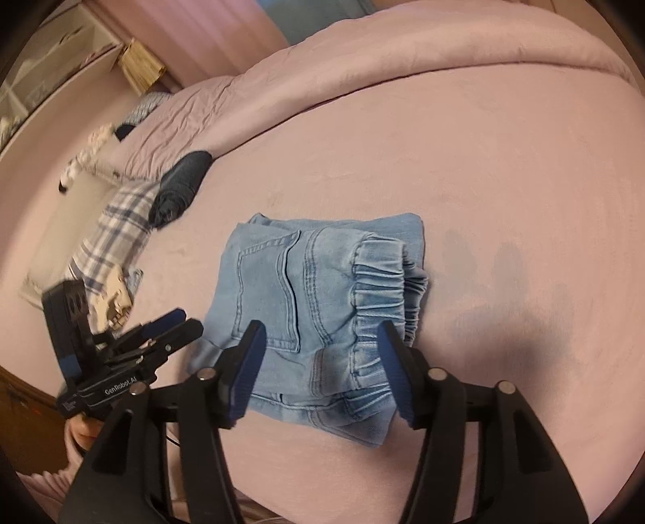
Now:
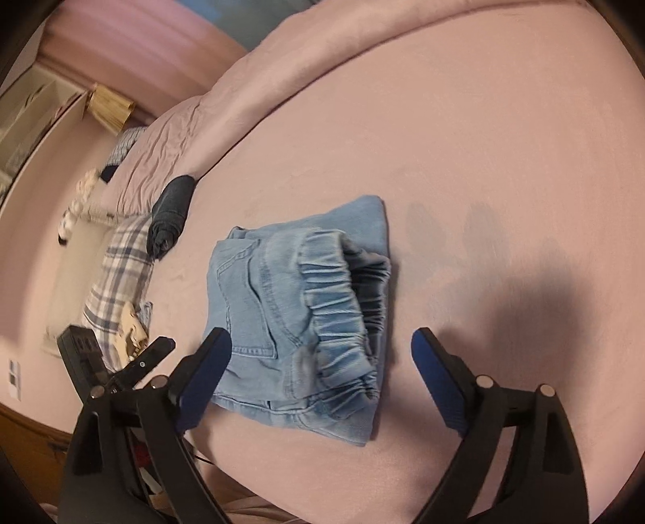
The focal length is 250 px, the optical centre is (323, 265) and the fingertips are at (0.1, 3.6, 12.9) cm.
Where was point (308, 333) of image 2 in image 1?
[345, 331]
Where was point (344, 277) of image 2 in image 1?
[399, 284]
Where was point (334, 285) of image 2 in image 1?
[388, 289]
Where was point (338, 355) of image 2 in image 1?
[377, 357]
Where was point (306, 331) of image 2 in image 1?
[341, 329]
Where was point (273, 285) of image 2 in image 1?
[317, 279]
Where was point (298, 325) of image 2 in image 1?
[335, 323]
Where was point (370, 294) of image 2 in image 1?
[408, 304]
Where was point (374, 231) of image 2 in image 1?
[414, 248]
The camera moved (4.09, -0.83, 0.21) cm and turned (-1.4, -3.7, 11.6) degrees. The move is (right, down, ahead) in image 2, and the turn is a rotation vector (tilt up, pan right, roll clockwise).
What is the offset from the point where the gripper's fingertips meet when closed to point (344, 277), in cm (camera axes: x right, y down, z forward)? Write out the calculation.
Same point in image 1: (399, 284)
Lens distortion: small
With the camera's turn undone = (399, 284) rotated by (1.4, 3.7, -11.6) degrees = (419, 261)
Parallax in x = 419 − 344 = 75 px
Pixels from centre = 419 − 323 = 96 px
Depth = (focal length × move right − pixels from centre × move ahead) / parallax = (250 × 4.09 − 96 × 0.21) / 75 = (1022.5 − 20.16) / 75 = 1002.34 / 75 = 13.4 cm
Right of the camera = (x − centre x) × depth / focal length = (344 − 323) × 13.4 / 250 = 1.1 cm
Down from the camera = (y − centre y) × depth / focal length = (277 − 265) × 13.4 / 250 = 0.6 cm
From the fingertips = (right, down, depth) − fingertips = (1.1, 0.6, 13.4) − (0.1, 3.6, 12.9) = (1.0, -3.0, 0.5) cm
Would the fingertips close on that exact spot? no
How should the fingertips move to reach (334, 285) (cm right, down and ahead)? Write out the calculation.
Same point in image 1: (388, 289)
Lens distortion: small
With the camera's turn undone = (388, 289) rotated by (1.4, 3.7, -11.6) degrees = (408, 268)
Parallax in x = 408 − 334 = 74 px
Pixels from centre = 408 − 323 = 85 px
Depth = (focal length × move right − pixels from centre × move ahead) / parallax = (250 × 4.09 − 85 × 0.21) / 74 = (1022.5 − 17.85) / 74 = 1004.65 / 74 = 13.6 cm
Right of the camera = (x − centre x) × depth / focal length = (334 − 323) × 13.6 / 250 = 0.6 cm
Down from the camera = (y − centre y) × depth / focal length = (285 − 265) × 13.6 / 250 = 1.1 cm
From the fingertips = (right, down, depth) − fingertips = (0.6, 1.1, 13.6) − (0.1, 3.6, 12.9) = (0.5, -2.5, 0.7) cm
Would the fingertips close on that exact spot? no
